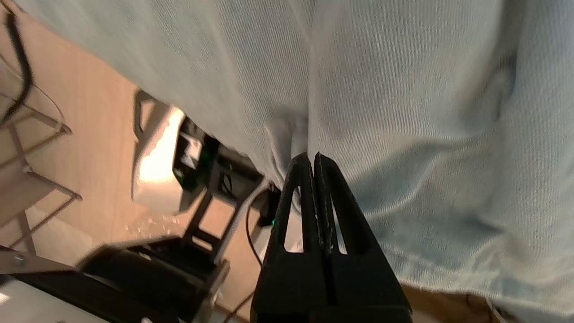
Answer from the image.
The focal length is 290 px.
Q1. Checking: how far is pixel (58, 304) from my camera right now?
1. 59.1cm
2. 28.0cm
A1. 2.

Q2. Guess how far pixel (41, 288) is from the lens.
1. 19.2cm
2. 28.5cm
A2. 2.

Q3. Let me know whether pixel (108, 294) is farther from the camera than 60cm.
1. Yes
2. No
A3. 2.

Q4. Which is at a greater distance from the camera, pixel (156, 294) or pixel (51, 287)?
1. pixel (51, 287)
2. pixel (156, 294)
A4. 2.

